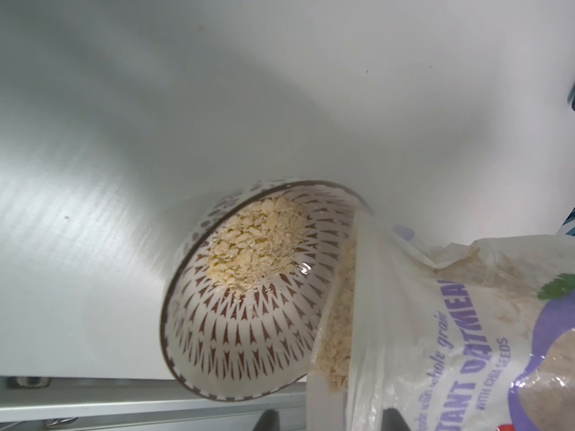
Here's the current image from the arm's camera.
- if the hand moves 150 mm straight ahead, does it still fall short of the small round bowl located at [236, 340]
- no
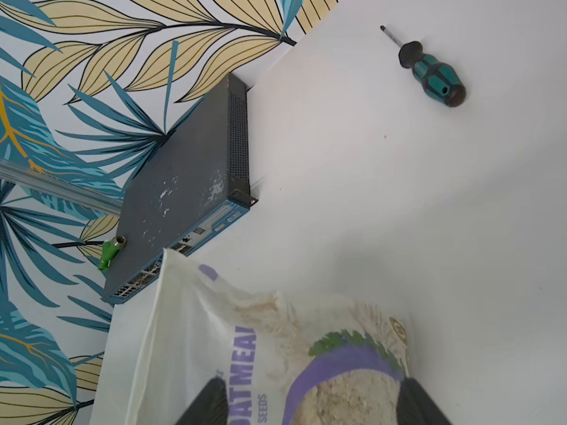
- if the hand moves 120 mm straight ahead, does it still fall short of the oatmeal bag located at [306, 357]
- no
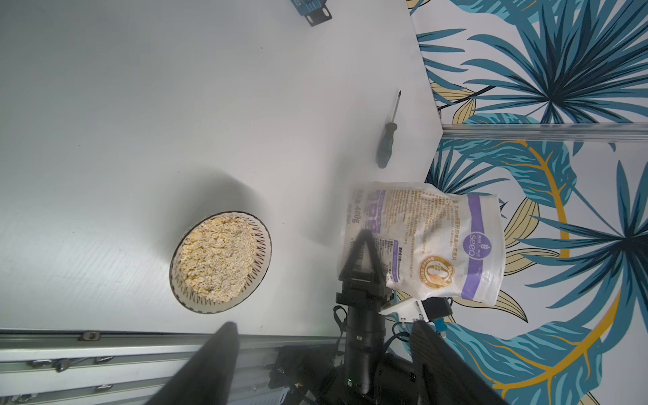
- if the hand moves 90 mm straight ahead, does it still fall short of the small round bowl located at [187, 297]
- yes
